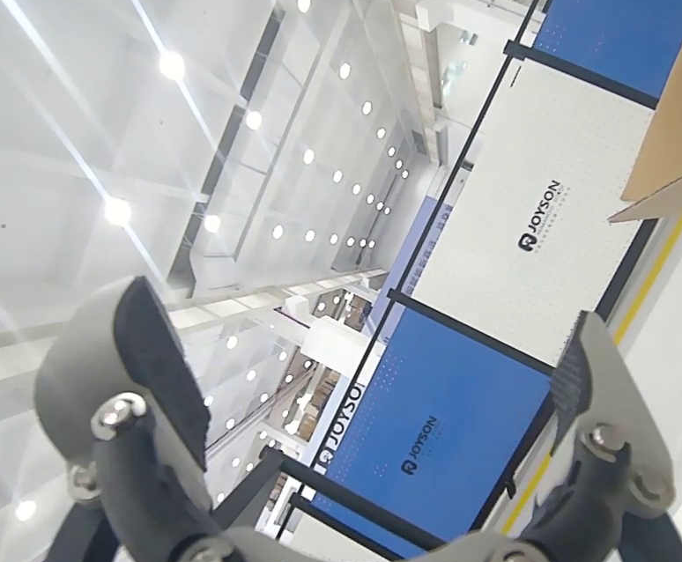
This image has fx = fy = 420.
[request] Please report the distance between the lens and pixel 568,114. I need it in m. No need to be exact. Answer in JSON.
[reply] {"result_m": 2.1}
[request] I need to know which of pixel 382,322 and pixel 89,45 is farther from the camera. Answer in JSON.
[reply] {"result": "pixel 89,45"}
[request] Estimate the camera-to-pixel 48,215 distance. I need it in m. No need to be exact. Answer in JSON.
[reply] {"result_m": 6.5}
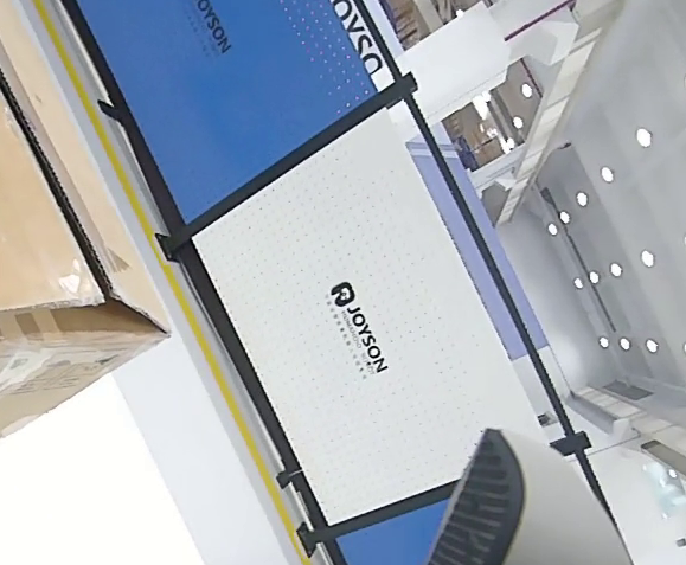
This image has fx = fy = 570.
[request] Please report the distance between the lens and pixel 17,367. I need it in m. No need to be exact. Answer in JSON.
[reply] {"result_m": 0.2}
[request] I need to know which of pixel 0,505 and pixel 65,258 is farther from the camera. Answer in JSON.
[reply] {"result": "pixel 0,505"}
